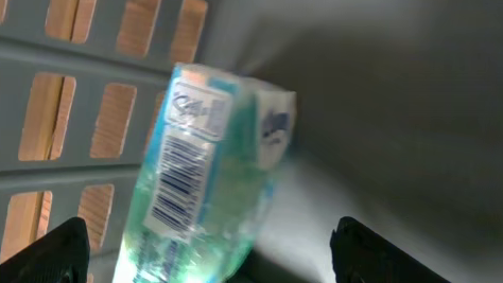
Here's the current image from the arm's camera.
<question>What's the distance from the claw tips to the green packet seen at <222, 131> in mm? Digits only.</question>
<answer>30</answer>
